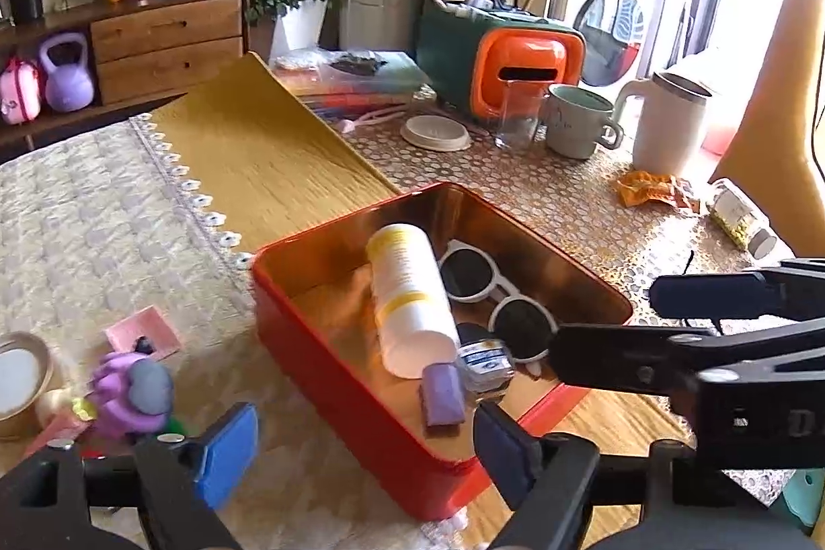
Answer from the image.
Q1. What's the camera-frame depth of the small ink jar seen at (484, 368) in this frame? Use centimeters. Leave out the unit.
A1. 29.2

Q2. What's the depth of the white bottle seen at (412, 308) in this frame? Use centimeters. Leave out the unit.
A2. 29.0

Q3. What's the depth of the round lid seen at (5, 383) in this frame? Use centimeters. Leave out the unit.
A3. 26.1

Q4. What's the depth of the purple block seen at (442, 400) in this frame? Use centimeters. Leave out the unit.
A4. 27.8

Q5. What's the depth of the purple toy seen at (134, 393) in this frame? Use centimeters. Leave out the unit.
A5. 24.2

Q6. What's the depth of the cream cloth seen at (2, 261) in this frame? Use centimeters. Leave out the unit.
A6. 37.3

